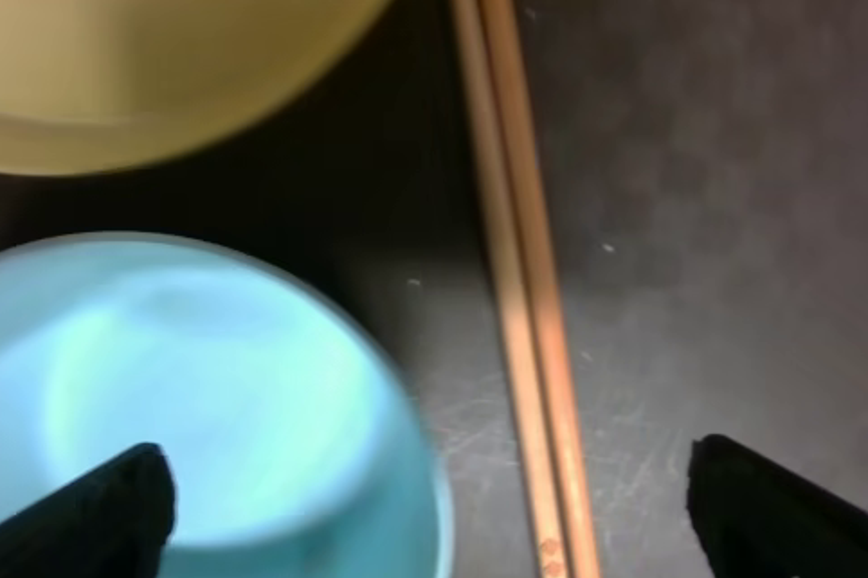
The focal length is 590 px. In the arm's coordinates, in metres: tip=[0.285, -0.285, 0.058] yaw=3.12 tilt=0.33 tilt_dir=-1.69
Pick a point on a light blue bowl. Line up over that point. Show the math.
Light blue bowl: at (101, 343)
Where the gripper would land: (412, 359)
Error right in the picture ≈ -0.081 m
Error up in the picture ≈ 0.004 m
Picture right, in the arm's axes = (cos(yaw), sin(yaw)) = (cos(3.12), sin(3.12)) = (-1.000, 0.022)
Picture up, in the arm's axes = (-sin(yaw), cos(yaw)) = (-0.022, -1.000)
Move = error right × picture right + error up × picture up = -0.081 × (-1.000, 0.022) + 0.004 × (-0.022, -1.000) = (0.081, -0.006) m
Goal = tip + move = (0.285, -0.285) + (0.081, -0.006) = (0.366, -0.291) m
Distance to move = √(0.081² + (-0.006)²) = 0.081 m
Lined up before the move (within 0.02 m)? 0.081 ≥ 0.02, so no
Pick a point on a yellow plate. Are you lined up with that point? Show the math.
Yellow plate: at (56, 56)
Where the gripper would land: (412, 359)
Error right in the picture ≈ -0.085 m
Error up in the picture ≈ 0.075 m
Picture right, in the arm's axes = (cos(yaw), sin(yaw)) = (cos(3.12), sin(3.12)) = (-1.000, 0.022)
Picture up, in the arm's axes = (-sin(yaw), cos(yaw)) = (-0.022, -1.000)
Move = error right × picture right + error up × picture up = -0.085 × (-1.000, 0.022) + 0.075 × (-0.022, -1.000) = (0.083, -0.077) m
Goal = tip + move = (0.285, -0.285) + (0.083, -0.077) = (0.368, -0.362) m
Distance to move = √(0.083² + (-0.077)²) = 0.113 m
Lined up (within 0.02 m)? 0.113 ≥ 0.02, so no
